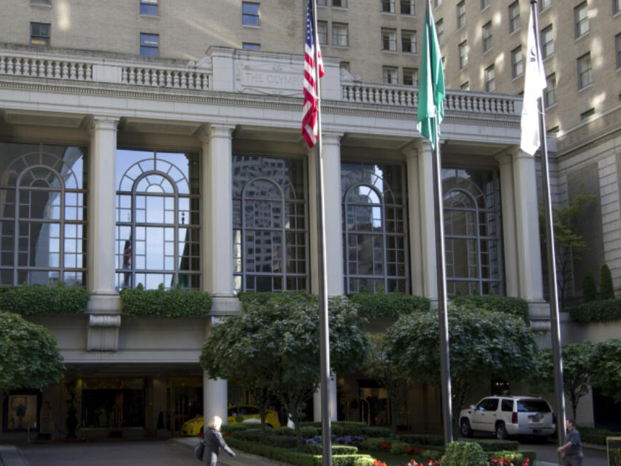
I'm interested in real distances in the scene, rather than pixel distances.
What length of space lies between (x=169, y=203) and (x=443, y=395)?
2335 cm

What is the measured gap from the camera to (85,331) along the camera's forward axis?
36.1 metres

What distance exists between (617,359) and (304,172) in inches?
669

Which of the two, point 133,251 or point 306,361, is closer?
point 306,361

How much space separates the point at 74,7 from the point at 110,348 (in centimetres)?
1987

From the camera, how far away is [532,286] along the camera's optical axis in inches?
1628

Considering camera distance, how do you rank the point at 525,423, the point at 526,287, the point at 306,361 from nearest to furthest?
the point at 306,361
the point at 525,423
the point at 526,287

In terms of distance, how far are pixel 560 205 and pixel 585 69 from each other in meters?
7.97

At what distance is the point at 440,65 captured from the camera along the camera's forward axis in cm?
2215

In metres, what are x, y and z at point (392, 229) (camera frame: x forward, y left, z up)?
(43.58, -3.93, 0.15)

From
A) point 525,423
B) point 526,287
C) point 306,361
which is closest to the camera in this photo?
point 306,361

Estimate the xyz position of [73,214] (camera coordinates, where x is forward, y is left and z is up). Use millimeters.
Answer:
(38936, 10177, 791)

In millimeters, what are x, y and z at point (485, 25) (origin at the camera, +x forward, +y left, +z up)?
(57773, -11026, 13102)

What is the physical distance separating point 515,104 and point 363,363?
69.3ft

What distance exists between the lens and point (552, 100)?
168ft

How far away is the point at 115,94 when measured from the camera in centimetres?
3690

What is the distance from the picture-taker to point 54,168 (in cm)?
3904

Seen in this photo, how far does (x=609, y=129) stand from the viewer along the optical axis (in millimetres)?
43207

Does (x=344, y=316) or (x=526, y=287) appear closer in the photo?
(x=344, y=316)

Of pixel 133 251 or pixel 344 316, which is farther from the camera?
pixel 133 251

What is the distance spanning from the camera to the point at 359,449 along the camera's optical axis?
29070 mm

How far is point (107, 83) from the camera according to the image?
36617mm

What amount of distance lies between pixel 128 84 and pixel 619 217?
2323 cm
